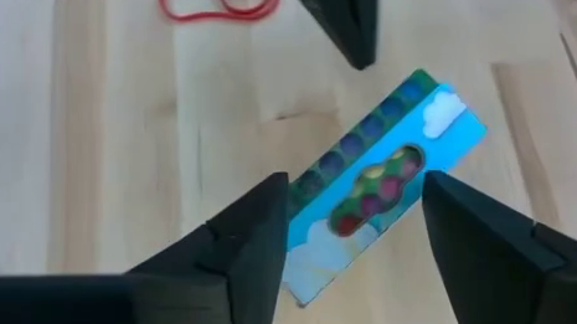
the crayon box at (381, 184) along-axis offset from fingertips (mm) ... 9
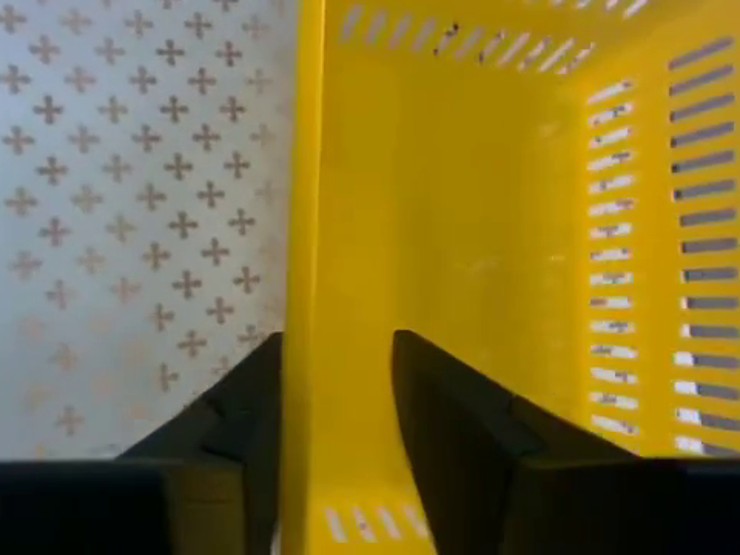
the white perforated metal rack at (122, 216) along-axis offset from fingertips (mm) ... 33
